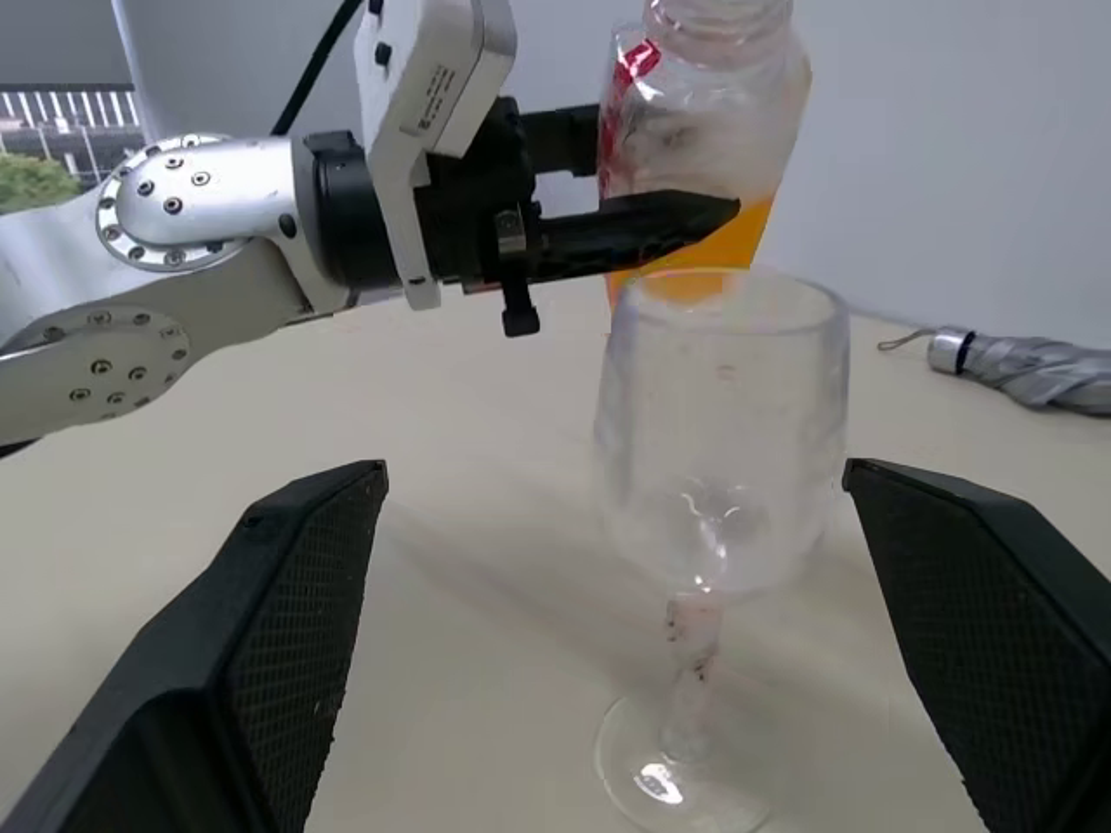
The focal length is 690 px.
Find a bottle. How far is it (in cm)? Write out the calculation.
Location: (703, 122)
Opposite edges: (599, 151), (790, 151)
Size in the image = 790 - 599 = 191 px
Physical size ~ 5.9 cm
Depth = focal length * physical size / size in the image = 690 * 5.9 / 191 = 21.3 cm
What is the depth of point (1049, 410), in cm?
47.9
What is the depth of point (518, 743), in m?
0.254
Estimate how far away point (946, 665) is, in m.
0.078
